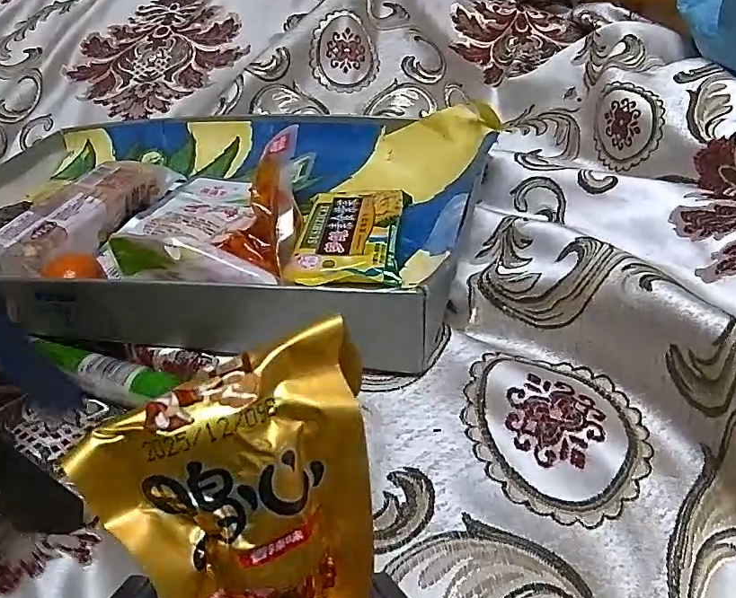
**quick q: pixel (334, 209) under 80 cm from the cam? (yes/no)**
Yes.

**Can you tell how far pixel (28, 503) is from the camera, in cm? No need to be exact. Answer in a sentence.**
The distance between the lens and pixel (28, 503) is 18 cm.

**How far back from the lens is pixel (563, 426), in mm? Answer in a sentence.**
The range from the camera to pixel (563, 426) is 224 mm.

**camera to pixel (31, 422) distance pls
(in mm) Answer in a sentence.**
Pixel (31, 422) lies at roughly 248 mm from the camera.

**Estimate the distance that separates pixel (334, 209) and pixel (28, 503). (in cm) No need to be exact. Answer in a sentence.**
The actual distance between pixel (334, 209) and pixel (28, 503) is close to 24 cm.

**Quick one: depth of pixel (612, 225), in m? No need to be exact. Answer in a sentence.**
In this image, the depth of pixel (612, 225) is roughly 0.31 m.

